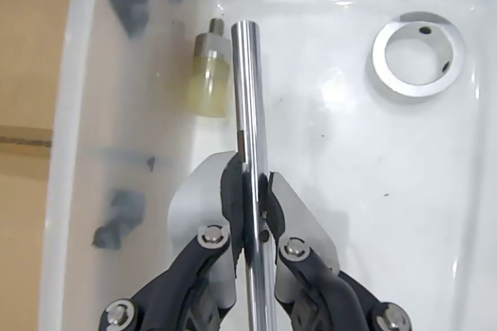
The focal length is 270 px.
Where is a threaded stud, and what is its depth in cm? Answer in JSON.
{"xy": [209, 79], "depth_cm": 17.3}
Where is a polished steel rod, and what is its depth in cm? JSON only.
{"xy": [247, 101], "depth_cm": 12.4}
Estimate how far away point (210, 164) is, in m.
0.116
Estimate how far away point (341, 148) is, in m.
0.166
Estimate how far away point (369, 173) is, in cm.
16.3
